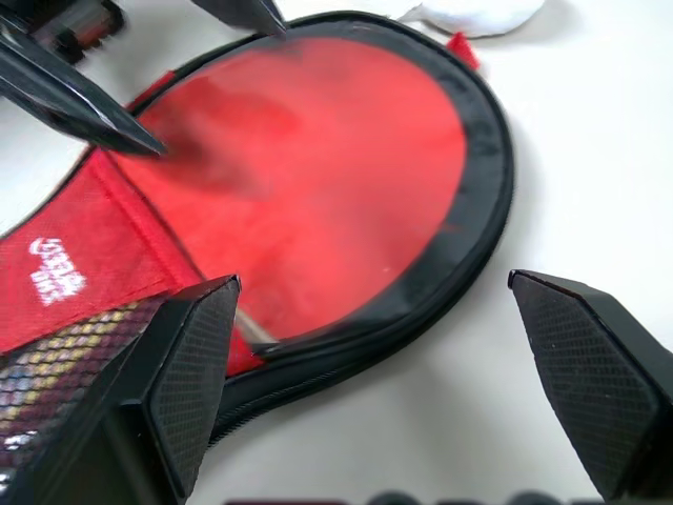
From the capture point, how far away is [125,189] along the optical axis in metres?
0.18

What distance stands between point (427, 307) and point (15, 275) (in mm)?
166

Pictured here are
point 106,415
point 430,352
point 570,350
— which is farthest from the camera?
point 430,352

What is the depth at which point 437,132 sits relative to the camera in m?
0.17

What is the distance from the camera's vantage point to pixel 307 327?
0.476ft

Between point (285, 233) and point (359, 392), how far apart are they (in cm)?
6.6

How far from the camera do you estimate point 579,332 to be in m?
0.07

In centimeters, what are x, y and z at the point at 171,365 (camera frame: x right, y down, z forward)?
(-2.5, 1.8, 6.4)

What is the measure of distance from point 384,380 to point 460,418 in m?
0.03

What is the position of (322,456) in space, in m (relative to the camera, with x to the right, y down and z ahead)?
(-0.002, 0.067, 0.134)

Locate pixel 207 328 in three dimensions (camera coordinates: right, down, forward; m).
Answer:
(-0.024, 0.015, 0.080)

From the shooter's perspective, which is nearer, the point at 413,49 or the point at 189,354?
the point at 189,354

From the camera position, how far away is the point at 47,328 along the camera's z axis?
0.15 m

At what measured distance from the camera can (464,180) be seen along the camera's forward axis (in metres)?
0.16

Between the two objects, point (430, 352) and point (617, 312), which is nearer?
point (617, 312)

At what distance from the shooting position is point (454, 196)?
0.521 feet

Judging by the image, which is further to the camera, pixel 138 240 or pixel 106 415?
pixel 138 240

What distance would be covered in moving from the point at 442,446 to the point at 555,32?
0.741 feet

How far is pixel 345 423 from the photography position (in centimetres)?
13.7

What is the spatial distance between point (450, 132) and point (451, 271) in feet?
0.21

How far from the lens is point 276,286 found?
153mm

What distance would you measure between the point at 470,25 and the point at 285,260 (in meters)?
0.18

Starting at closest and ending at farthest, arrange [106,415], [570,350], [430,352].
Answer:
[106,415] < [570,350] < [430,352]
